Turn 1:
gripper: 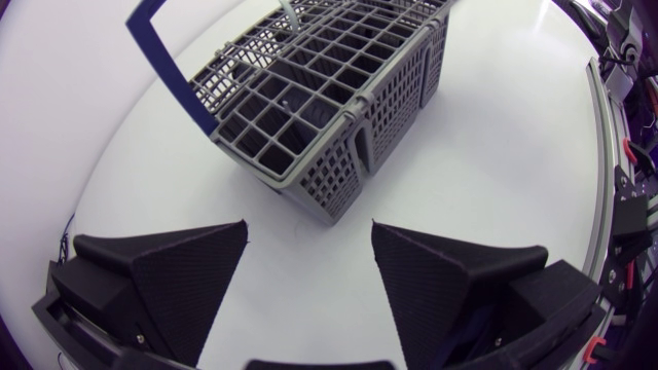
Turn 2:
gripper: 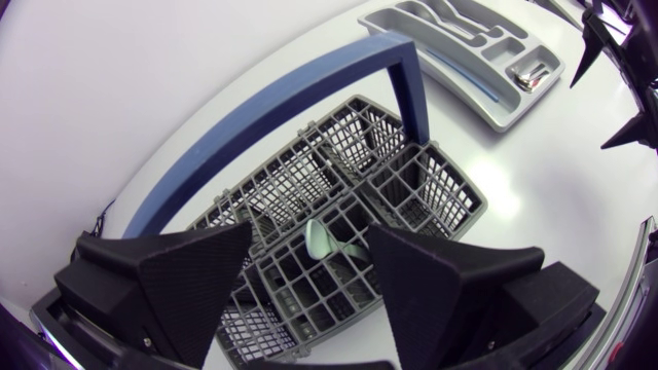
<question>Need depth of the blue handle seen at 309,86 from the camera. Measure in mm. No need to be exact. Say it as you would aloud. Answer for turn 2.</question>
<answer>Eighty millimetres.</answer>
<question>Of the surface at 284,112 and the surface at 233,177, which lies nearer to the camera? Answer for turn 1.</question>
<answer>The surface at 284,112.</answer>
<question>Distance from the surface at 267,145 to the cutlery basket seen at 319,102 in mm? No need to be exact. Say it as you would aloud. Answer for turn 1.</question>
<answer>Thirty-seven millimetres.</answer>
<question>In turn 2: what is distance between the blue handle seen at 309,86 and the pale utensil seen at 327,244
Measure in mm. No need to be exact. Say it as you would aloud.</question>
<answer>One hundred one millimetres.</answer>
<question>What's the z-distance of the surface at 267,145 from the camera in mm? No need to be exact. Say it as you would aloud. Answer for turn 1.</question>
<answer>One hundred sixteen millimetres.</answer>
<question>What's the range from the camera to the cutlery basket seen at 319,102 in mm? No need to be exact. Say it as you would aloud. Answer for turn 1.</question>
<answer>One hundred twenty-five millimetres.</answer>
